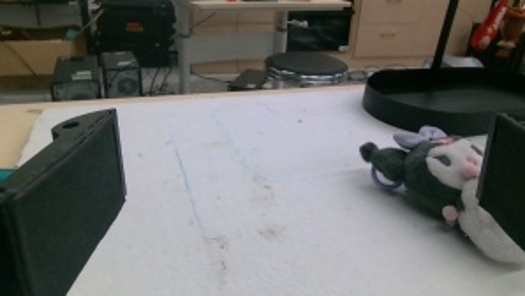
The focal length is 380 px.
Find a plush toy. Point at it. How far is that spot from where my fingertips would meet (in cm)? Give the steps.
Where the fingertips would meet: at (295, 130), depth ≈ 11.4 cm
Plush toy: at (434, 164), depth ≈ 26.4 cm
Ahead = object depth - fingertip depth = 26.4 - 11.4 = 15.0 cm
Right of the fingertips ≈ 10.9 cm
Down from the fingertips ≈ 3.4 cm
Straight-line distance = sqrt(ahead^2 + right^2 + down^2) = sqrt(15.0^2 + 10.9^2 + 3.4^2) = 18.9 cm
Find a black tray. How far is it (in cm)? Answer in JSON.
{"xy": [450, 99], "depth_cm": 53.7}
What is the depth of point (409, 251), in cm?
24.5
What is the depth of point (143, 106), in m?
0.448
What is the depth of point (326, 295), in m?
0.209
